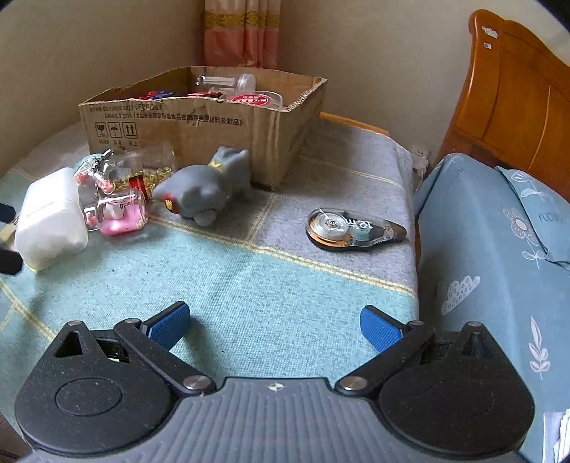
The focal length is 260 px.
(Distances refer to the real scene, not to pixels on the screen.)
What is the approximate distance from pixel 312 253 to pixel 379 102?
987mm

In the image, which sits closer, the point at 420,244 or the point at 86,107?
the point at 86,107

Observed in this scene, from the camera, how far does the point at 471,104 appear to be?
614 mm

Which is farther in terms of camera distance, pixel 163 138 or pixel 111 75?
pixel 111 75

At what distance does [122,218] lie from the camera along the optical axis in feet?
0.585

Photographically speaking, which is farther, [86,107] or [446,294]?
[446,294]

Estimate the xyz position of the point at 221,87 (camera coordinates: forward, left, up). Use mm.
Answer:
(366, 87, 251)

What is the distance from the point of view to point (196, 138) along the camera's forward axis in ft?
0.716

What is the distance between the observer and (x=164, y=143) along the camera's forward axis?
220 millimetres

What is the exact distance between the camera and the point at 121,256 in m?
0.176

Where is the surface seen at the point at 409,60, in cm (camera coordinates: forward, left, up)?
(73.1, -50.8, 70.0)

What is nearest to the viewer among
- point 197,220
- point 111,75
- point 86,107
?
point 197,220

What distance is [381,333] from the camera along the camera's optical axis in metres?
0.112

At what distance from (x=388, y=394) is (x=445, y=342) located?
0.040 meters

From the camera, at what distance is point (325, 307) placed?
0.544ft

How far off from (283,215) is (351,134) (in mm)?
235

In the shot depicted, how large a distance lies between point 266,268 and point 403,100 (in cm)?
102.9

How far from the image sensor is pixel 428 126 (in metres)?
0.882

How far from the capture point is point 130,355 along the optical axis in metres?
0.070

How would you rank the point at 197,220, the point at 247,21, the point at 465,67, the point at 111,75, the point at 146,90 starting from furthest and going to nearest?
the point at 465,67 → the point at 247,21 → the point at 111,75 → the point at 146,90 → the point at 197,220

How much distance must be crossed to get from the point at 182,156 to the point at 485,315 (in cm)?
52.9

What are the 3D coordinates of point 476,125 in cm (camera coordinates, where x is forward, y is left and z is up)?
(64.6, -68.5, 40.6)

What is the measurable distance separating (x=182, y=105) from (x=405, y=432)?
247 mm
